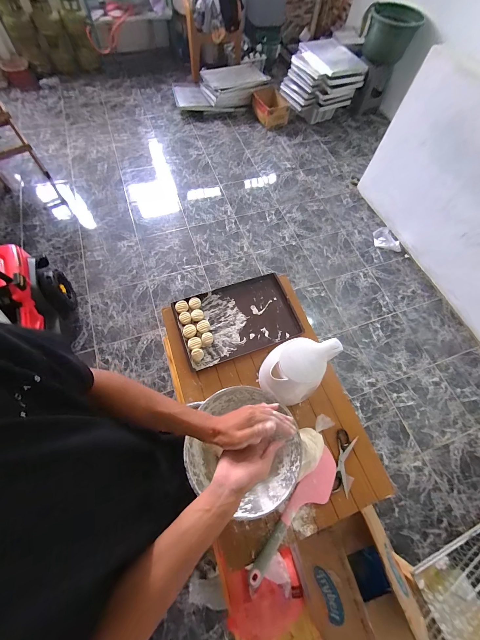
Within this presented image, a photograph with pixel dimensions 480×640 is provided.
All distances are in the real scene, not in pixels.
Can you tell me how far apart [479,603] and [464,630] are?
9.7 centimetres

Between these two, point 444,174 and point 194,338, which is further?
point 444,174

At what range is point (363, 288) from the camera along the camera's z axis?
1760mm

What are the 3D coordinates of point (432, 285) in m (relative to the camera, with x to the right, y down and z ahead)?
(1.384, -0.250, 1.778)

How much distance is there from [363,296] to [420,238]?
618 millimetres

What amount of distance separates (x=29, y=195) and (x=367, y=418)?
275.1 cm

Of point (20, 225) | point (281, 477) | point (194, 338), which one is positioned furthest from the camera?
point (20, 225)

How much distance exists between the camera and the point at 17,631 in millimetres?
371

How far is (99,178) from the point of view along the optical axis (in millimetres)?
1944

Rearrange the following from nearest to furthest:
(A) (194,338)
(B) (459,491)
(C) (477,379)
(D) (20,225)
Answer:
(A) (194,338) → (B) (459,491) → (C) (477,379) → (D) (20,225)

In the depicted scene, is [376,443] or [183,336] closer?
[183,336]

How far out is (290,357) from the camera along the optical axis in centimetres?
54.3

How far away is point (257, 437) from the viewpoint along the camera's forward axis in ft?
1.360

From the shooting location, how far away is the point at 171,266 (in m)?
1.758

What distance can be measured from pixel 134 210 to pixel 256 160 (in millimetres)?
1200

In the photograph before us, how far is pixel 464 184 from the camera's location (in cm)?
153.4

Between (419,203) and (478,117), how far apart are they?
0.496 m

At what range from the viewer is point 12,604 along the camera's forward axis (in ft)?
1.253

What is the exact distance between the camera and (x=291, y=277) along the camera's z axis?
177.7 cm

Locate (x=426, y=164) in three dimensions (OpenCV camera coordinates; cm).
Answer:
(126.7, -105.6, 168.2)

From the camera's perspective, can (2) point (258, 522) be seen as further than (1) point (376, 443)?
No

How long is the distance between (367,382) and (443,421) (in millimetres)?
431

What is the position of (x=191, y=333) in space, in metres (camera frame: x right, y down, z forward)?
(-0.147, 0.041, 0.750)
